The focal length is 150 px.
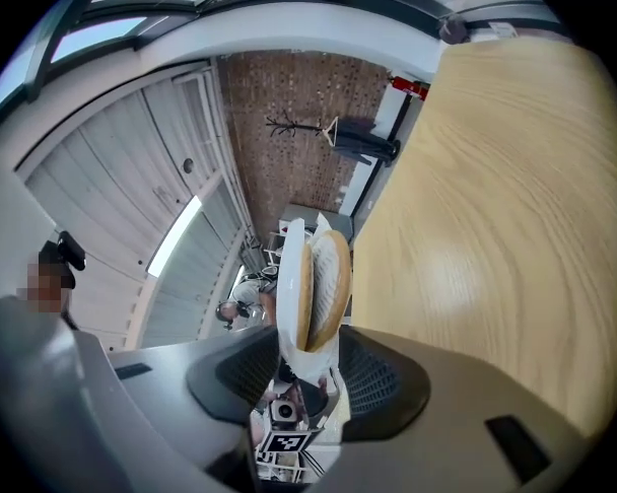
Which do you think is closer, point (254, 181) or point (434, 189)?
point (434, 189)

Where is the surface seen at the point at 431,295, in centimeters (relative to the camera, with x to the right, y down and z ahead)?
(15.8, 6.2, 16.0)

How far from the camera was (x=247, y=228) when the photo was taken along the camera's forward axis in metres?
3.86

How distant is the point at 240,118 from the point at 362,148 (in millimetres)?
1902

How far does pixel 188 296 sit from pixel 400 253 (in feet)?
11.08

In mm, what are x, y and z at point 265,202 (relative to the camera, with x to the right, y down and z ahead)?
(-997, -1029, 3412)

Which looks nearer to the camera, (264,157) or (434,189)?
(434,189)

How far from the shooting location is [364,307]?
13.98 inches

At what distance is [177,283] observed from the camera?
2065 mm

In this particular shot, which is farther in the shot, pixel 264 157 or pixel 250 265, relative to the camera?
pixel 250 265

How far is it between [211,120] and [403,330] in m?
2.75

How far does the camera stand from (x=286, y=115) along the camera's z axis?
5.779ft

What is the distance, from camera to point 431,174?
0.633ft

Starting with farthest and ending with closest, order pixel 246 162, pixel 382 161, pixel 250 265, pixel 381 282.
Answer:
pixel 250 265, pixel 246 162, pixel 382 161, pixel 381 282

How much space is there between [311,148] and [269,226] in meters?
2.50

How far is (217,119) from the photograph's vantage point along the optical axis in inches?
65.43

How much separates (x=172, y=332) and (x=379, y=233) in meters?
3.35

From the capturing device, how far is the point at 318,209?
10.829 feet

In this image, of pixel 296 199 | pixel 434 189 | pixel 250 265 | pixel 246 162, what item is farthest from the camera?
pixel 250 265

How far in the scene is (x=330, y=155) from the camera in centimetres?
227.1

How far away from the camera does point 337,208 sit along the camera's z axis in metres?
3.21

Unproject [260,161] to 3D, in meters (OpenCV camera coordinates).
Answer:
(-0.872, -1.552, 2.530)

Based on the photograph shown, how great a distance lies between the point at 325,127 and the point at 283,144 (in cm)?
72.9
